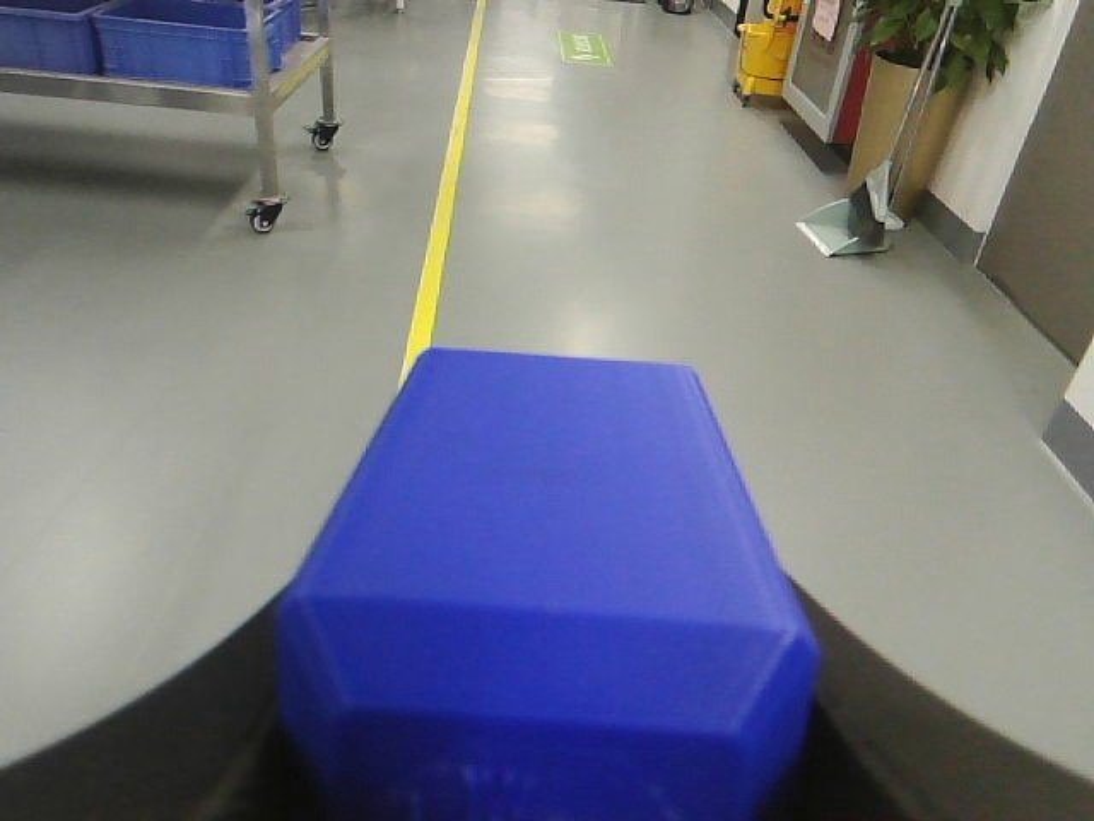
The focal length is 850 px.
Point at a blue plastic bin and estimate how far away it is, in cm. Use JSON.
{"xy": [541, 623], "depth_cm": 7.6}
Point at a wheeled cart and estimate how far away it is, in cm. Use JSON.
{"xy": [40, 84], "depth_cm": 225.5}
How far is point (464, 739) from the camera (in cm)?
7.1
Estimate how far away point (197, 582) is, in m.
1.394
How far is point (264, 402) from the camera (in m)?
1.810
